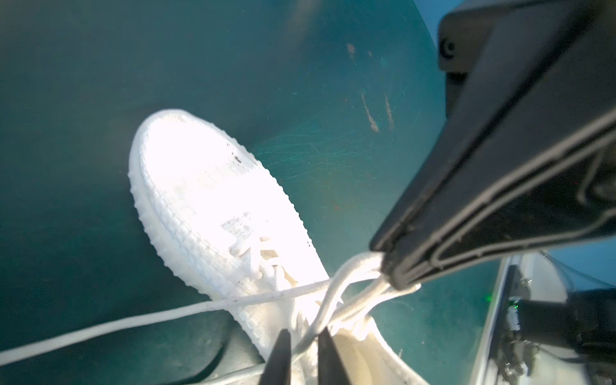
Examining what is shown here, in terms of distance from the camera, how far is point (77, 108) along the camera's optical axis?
0.13 m

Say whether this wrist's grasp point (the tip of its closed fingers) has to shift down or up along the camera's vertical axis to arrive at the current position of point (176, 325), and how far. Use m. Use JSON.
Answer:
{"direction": "down", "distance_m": 0.019}

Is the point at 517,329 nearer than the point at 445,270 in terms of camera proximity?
No

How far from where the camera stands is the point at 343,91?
0.870 ft

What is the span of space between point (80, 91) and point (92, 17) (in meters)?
0.05

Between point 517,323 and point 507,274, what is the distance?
86 mm

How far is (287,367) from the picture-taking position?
71 mm

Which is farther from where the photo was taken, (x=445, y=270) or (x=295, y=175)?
(x=295, y=175)

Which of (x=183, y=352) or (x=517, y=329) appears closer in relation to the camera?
(x=183, y=352)

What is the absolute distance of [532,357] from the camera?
1.088 feet

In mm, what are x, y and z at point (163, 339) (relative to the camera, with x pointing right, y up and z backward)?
(-87, -76, -132)

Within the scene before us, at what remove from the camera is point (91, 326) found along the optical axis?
0.12m

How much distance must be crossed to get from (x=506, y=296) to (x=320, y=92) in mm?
448

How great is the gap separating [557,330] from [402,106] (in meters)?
0.38

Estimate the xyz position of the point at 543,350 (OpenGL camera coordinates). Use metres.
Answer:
(0.367, -0.203, -0.328)

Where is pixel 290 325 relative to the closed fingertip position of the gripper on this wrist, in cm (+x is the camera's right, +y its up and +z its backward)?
(-0.7, -0.9, -2.4)

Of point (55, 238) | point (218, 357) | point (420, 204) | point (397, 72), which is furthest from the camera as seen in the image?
point (397, 72)

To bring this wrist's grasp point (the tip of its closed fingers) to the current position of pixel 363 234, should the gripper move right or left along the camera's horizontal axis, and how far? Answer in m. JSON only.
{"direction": "right", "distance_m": 0.065}

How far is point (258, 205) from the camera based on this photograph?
0.15 meters

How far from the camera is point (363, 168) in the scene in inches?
10.10

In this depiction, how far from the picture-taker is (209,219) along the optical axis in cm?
12.5

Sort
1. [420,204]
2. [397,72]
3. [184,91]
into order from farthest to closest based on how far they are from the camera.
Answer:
[397,72]
[184,91]
[420,204]

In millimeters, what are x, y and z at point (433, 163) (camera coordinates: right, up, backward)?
(36, 12, -61)

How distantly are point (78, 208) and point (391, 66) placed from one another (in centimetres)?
39.9

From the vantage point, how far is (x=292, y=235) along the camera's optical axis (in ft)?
0.50

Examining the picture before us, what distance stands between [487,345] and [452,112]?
1.363ft

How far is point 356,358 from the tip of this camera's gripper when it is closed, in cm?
5.6
